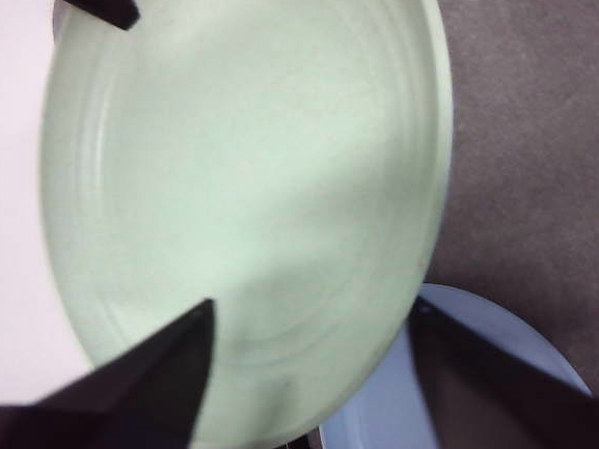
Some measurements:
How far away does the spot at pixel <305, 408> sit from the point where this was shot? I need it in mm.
That's 122 mm.
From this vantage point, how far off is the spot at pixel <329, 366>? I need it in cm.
Around 12.5 cm.
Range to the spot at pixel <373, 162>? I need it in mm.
About 132 mm.
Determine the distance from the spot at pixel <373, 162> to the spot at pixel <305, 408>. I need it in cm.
I'd say 6.8 cm.
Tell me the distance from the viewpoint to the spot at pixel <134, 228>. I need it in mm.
186 mm from the camera.
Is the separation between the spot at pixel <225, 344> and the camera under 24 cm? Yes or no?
Yes
